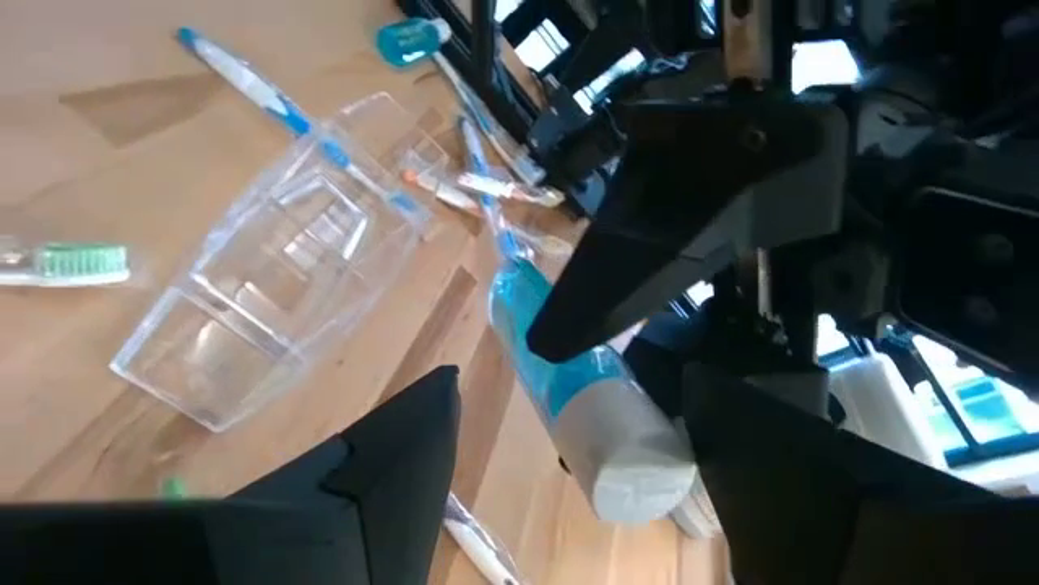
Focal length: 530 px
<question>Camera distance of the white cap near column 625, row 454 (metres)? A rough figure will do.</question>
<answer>0.10 metres</answer>
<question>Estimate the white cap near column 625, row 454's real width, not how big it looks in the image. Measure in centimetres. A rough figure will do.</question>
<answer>2 centimetres</answer>
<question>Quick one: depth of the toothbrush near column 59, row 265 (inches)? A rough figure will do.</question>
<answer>8 inches</answer>
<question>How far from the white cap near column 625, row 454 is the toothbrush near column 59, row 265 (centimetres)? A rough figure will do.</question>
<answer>24 centimetres</answer>
